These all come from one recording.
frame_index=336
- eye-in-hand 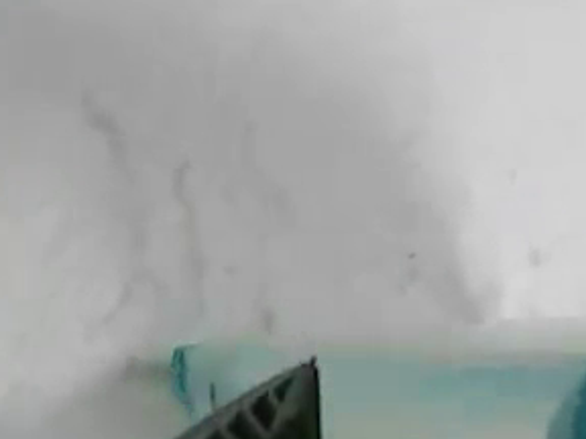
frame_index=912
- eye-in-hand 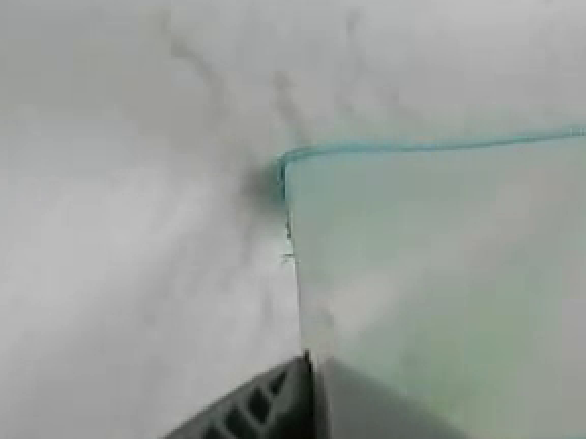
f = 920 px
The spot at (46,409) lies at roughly twenty-eight centimetres from the camera.
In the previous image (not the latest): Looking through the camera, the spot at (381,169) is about thirty-four centimetres away.
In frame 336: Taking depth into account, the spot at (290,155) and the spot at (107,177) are six centimetres apart.
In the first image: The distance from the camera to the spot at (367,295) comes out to thirty-three centimetres.
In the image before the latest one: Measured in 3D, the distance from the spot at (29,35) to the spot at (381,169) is thirteen centimetres.
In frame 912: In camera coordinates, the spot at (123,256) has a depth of twenty-eight centimetres.
